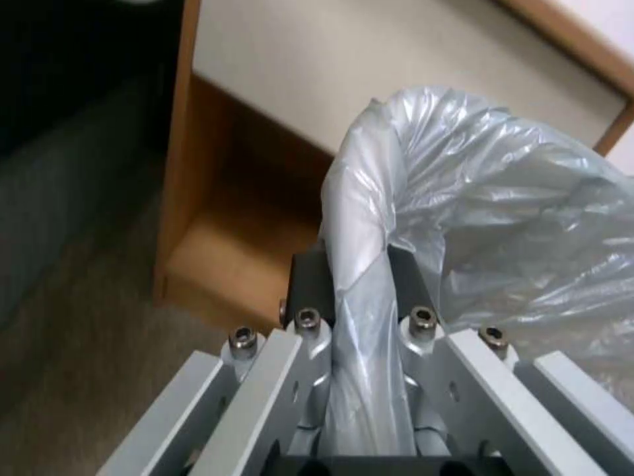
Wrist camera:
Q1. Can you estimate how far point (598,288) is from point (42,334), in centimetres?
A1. Roughly 51.1 cm.

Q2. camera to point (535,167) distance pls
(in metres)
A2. About 0.129 m.

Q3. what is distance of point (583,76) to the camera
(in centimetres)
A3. Roughly 26.1 cm from the viewpoint.

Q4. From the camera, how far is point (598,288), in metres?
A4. Roughly 0.160 m.

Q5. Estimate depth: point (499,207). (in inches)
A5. 5.6 in or so.

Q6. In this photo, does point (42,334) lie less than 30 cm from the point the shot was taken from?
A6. No.

